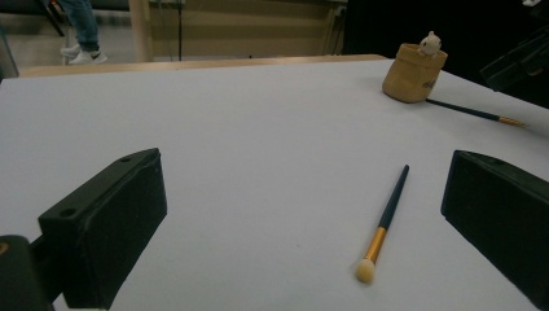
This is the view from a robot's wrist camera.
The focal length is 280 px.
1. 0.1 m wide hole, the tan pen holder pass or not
yep
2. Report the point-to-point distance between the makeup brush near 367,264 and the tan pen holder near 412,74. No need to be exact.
about 0.35 m
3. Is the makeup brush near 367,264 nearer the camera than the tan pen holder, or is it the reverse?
the makeup brush
